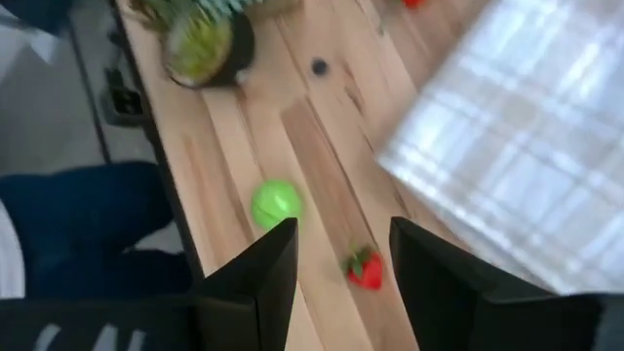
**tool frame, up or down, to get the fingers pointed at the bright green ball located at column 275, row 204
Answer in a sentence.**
In the end effector's frame, the vertical direction toward the bright green ball located at column 275, row 204 is down.

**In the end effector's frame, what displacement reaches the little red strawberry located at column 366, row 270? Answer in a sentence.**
It's 2.9 cm right, 11.0 cm down and 12.3 cm forward.

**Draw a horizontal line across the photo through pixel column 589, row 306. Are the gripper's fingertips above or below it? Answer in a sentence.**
In the photo, the gripper's fingertips are above pixel column 589, row 306.

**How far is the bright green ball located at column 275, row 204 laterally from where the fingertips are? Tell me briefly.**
Should be 5.0 cm left.

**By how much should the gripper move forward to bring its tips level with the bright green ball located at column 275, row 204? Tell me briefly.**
About 17.1 cm along the axis.

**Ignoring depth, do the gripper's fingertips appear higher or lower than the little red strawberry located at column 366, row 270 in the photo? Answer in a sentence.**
In the photo, the gripper's fingertips appear higher than the little red strawberry located at column 366, row 270.

